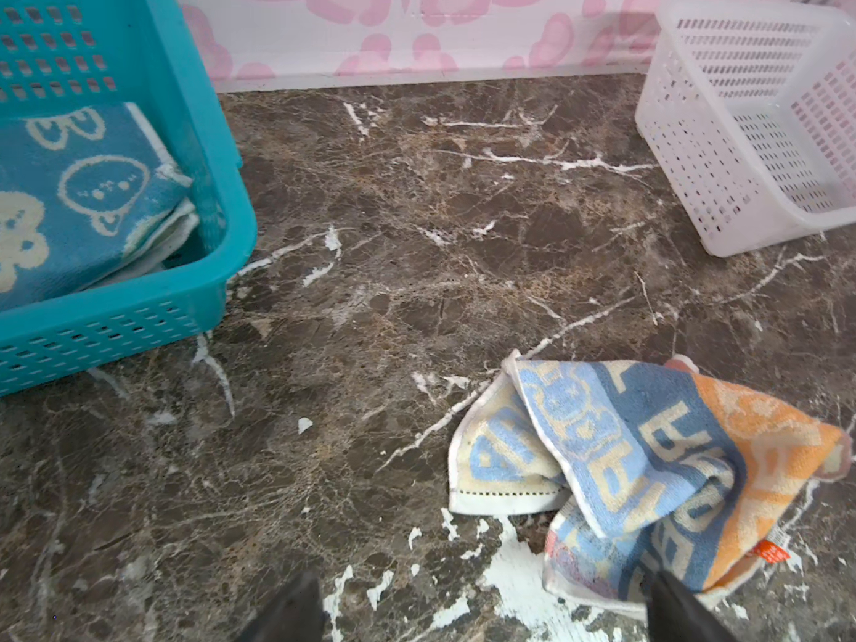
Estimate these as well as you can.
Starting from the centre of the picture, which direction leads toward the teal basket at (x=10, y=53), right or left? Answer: left
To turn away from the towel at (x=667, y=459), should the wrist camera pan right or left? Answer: left
